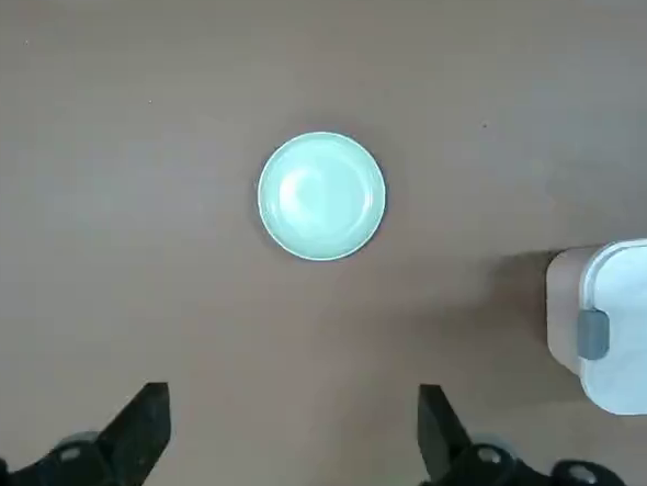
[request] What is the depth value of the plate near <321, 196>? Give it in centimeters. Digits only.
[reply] 67.9
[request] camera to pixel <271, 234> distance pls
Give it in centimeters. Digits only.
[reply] 67.0
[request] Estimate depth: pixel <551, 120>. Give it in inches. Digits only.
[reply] 27.4
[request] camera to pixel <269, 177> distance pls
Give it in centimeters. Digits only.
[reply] 66.8
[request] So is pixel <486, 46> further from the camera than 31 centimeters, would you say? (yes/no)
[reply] yes
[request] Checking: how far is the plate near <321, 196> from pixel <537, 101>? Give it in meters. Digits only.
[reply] 0.384
